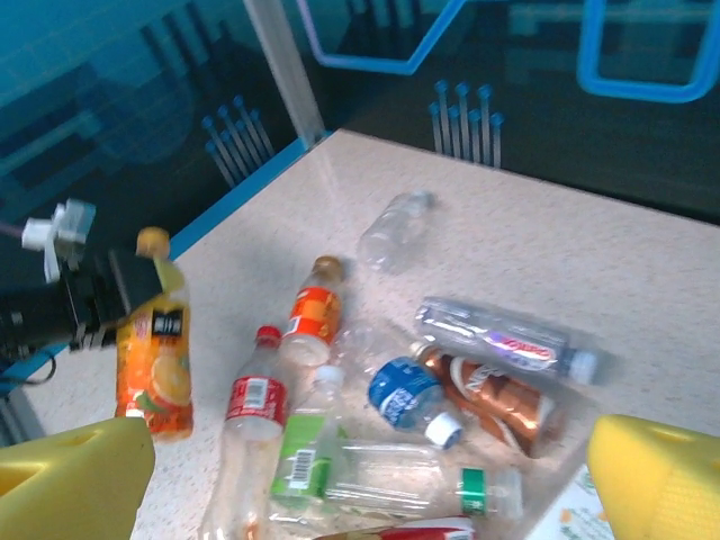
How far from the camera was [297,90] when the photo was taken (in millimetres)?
874

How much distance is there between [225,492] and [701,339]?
0.502 metres

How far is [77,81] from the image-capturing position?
62.5cm

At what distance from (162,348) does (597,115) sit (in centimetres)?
55.5

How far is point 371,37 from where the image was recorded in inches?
27.15

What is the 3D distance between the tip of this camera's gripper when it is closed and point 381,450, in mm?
340

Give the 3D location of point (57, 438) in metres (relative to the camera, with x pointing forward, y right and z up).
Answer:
(0.079, -0.055, -0.030)

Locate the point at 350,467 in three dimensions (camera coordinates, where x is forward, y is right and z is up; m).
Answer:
(0.407, -0.010, -0.179)

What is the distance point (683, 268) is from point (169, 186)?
775mm

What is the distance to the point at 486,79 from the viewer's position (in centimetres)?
60.5

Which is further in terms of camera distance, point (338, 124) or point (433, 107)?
point (338, 124)

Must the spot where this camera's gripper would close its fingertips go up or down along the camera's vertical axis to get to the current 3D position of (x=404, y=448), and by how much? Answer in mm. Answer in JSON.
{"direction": "down", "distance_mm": 124}

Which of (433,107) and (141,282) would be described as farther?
(433,107)

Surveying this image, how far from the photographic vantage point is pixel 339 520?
387 mm

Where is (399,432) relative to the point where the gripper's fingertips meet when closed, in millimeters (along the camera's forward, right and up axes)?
(359, 38, -128)

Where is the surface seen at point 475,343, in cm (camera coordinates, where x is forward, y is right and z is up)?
(45.3, 11.7, -7.1)

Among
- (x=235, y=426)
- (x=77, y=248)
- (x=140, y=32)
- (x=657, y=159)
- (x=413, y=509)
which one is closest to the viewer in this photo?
(x=413, y=509)

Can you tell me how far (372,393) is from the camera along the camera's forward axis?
433 mm

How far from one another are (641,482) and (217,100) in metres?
0.847

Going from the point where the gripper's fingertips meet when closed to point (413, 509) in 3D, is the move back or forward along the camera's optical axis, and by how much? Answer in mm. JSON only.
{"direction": "forward", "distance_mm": 272}

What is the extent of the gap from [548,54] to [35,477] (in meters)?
0.615

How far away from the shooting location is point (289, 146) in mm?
935

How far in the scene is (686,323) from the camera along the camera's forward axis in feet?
1.483

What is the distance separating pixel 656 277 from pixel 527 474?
0.275 metres

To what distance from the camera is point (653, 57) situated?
460 millimetres

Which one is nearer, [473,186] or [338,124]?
[473,186]

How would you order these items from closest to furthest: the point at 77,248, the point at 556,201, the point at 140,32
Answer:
the point at 77,248 → the point at 556,201 → the point at 140,32
